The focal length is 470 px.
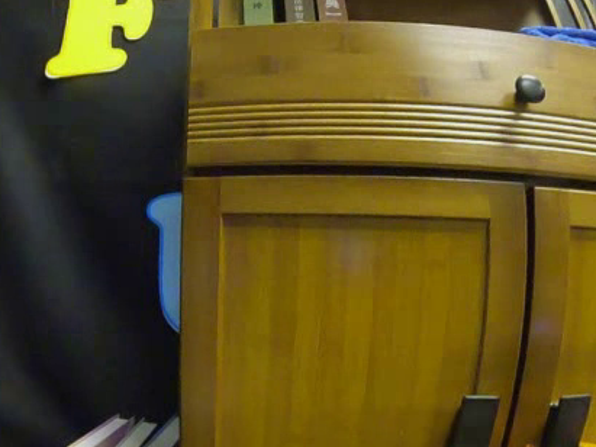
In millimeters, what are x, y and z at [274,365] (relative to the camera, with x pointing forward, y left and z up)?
(358, 16, -129)

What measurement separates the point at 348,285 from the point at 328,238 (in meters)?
0.044

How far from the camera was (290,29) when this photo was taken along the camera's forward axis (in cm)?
38.6

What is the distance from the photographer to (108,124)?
834 millimetres

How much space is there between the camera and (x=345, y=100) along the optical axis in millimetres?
368

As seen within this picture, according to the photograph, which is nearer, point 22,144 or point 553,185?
point 553,185

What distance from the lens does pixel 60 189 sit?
81.6 cm

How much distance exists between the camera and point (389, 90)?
14.43 inches

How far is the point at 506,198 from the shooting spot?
352mm

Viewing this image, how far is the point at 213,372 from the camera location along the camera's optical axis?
35.4 cm

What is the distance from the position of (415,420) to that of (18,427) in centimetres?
85.1

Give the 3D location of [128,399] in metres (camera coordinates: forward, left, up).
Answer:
(0.766, 0.311, -0.373)

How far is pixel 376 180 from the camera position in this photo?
1.179 feet

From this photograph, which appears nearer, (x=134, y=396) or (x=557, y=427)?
(x=557, y=427)

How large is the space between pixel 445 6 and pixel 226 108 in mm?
652

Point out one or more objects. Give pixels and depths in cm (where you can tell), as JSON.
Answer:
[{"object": "wooden shoe cabinet", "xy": [356, 394], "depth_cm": 35.1}, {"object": "blue cloth", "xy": [580, 37]}, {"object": "round knob", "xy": [528, 89], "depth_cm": 33.5}]

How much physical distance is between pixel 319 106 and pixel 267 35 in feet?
0.310
